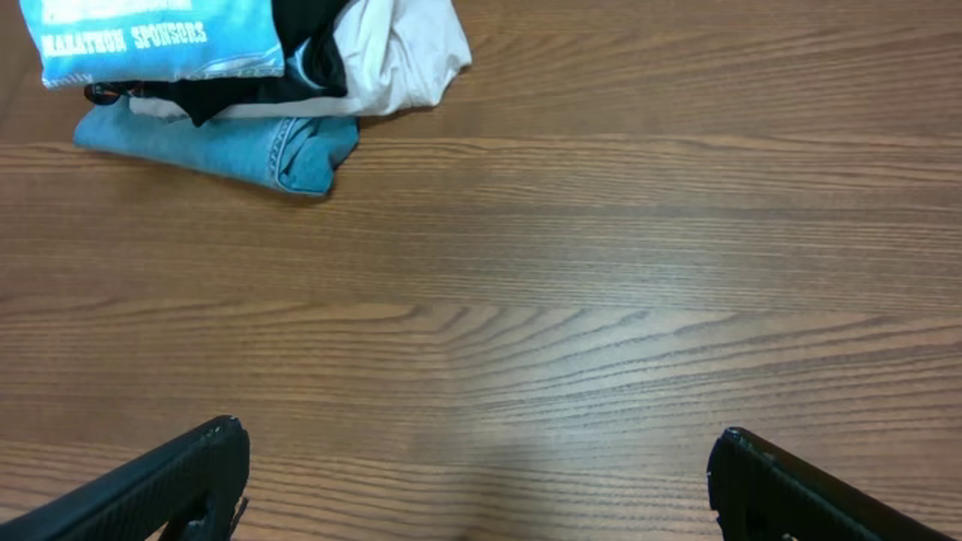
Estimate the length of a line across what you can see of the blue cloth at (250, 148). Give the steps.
True size: about 26.0 cm
Endpoints: (76, 134), (347, 157)
Apparent size = sqrt((347 - 76)^2 + (157 - 134)^2) = 272 px
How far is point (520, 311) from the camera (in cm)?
38.8
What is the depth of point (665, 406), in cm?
35.5
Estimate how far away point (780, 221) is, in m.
0.398
